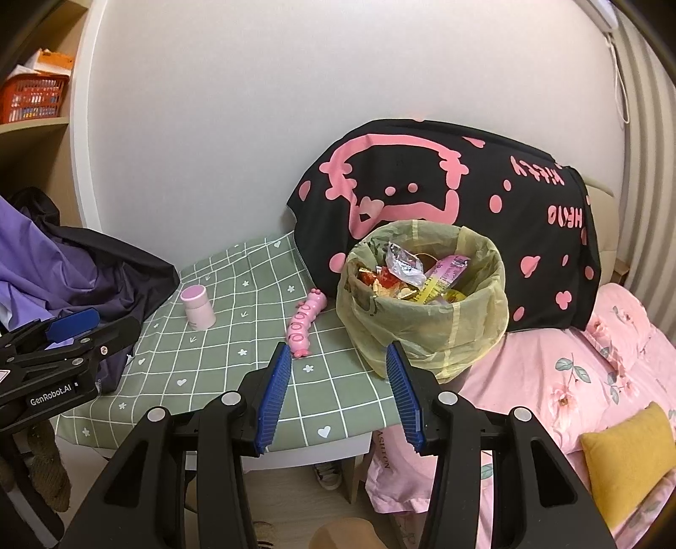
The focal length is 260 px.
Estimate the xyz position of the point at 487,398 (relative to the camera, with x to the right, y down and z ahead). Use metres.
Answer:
(0.280, 0.214, 0.399)

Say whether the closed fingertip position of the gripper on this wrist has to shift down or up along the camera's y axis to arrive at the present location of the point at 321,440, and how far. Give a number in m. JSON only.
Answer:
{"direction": "down", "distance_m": 0.144}

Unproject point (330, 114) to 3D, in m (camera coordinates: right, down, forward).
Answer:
(-0.017, -0.359, 0.470)

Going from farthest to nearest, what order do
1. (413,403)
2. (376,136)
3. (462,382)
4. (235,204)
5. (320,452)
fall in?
(235,204) → (376,136) → (462,382) → (320,452) → (413,403)

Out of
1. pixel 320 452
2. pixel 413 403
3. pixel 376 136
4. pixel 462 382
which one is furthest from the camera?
pixel 376 136

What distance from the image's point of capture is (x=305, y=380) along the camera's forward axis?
323 mm

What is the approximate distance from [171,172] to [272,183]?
0.772 feet

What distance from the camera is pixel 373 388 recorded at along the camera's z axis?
1.015 ft

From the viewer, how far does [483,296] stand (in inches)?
10.01

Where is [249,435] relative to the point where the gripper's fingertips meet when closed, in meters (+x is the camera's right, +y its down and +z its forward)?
(-0.027, 0.007, -0.066)

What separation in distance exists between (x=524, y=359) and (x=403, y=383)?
0.58 m

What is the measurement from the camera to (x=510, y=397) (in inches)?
15.60

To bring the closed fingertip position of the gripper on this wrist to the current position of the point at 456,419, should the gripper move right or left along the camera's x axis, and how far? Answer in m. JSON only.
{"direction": "right", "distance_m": 0.034}

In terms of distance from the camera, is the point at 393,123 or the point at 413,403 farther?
the point at 393,123

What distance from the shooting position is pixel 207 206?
509mm

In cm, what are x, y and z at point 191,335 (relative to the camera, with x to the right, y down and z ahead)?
(-25.4, 9.0, 39.5)

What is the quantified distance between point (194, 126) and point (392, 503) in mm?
857

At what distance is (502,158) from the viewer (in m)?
0.51

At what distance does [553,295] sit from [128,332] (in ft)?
3.21

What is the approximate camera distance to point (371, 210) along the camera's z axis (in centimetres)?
46.8

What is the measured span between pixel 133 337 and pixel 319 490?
991 mm

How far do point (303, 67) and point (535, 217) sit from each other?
2.166 ft

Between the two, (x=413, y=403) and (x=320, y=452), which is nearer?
(x=413, y=403)

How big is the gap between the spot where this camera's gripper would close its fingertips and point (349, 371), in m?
0.22

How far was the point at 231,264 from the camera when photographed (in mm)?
543

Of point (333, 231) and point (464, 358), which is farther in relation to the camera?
point (333, 231)

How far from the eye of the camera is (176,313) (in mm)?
448
